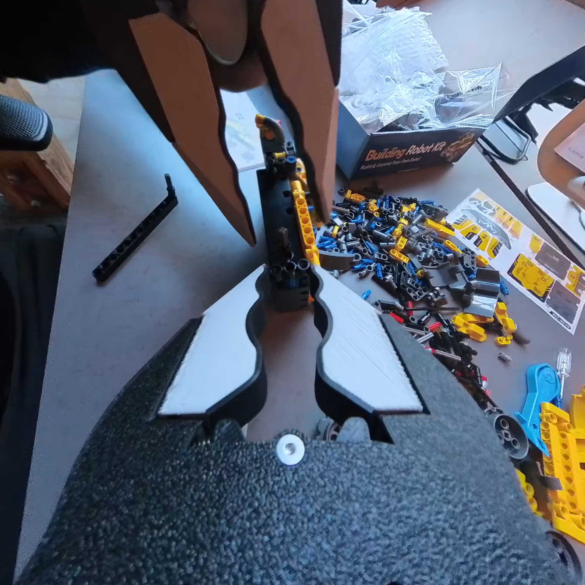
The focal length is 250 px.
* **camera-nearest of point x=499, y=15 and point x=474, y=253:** point x=474, y=253
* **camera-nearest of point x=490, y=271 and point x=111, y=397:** point x=111, y=397
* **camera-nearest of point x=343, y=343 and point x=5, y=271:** point x=343, y=343
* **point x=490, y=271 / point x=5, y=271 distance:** 509 mm
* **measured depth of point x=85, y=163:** 239 mm
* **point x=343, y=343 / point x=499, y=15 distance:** 641 mm
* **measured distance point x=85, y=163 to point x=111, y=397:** 226 mm
